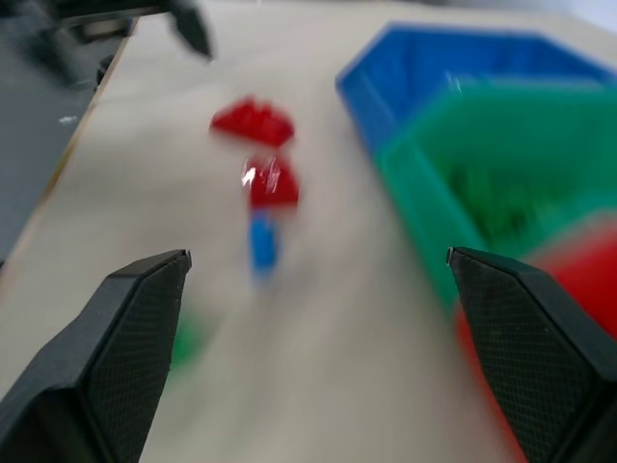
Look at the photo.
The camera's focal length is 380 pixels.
### How broad is the red block at (262, 122), in centimetres?
2.9 centimetres

### For this image, determine the depth of the red block at (262, 122). Measure in centimetres.
29.1 centimetres

### Quick question, how long is the red block at (262, 122), in centimetres?
6.0 centimetres

